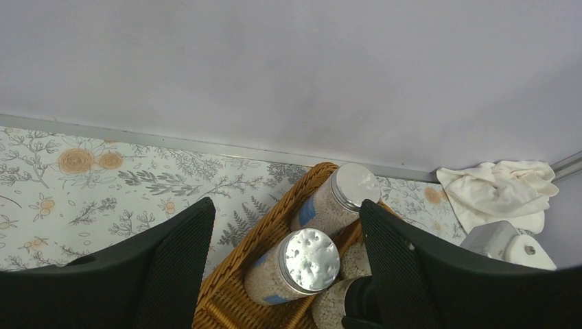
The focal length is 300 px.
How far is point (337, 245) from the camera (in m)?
0.41
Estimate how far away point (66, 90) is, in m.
0.37
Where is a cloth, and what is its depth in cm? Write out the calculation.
Location: (497, 192)
Edges: (449, 197), (548, 197)
Size in pixels = 548 - 449 = 99 px
Actual size ~ 20.6 cm
Distance from the camera = focal length * actual size / size in pixels = 300 * 20.6 / 99 = 62.4 cm
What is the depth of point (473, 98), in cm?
44.7
